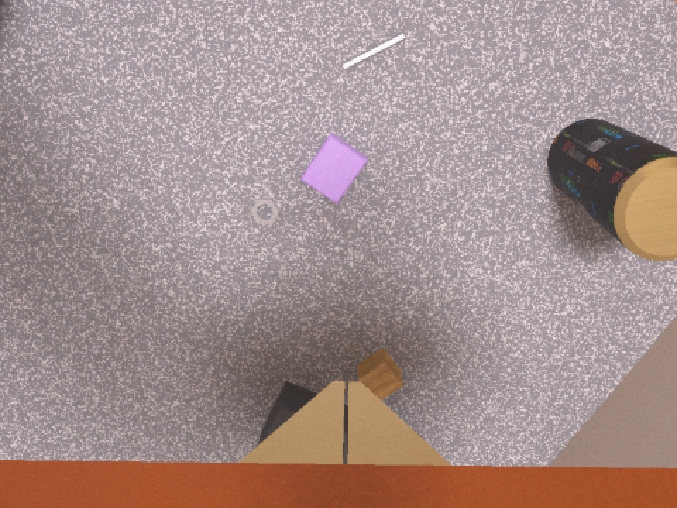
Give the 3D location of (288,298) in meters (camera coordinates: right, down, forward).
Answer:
(-0.035, 0.032, 0.498)

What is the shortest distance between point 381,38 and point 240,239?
163mm

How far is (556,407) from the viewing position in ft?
1.714

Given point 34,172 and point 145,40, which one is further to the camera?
point 34,172

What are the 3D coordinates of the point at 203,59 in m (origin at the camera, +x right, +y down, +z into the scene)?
(-0.085, -0.122, 0.445)

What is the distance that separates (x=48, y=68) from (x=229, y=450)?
300 mm

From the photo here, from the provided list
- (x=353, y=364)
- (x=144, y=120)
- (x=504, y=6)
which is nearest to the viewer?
(x=504, y=6)

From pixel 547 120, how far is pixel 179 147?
242 millimetres

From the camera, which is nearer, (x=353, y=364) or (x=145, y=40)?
(x=145, y=40)

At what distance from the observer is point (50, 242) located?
487 mm

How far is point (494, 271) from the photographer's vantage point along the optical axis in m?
0.488

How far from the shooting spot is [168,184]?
0.472 m

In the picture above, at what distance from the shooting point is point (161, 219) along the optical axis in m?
0.480

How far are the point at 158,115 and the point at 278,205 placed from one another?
0.316 feet

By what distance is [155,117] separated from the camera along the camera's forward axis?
1.502 ft

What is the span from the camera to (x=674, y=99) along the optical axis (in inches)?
17.56

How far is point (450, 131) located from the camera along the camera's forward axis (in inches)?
17.97
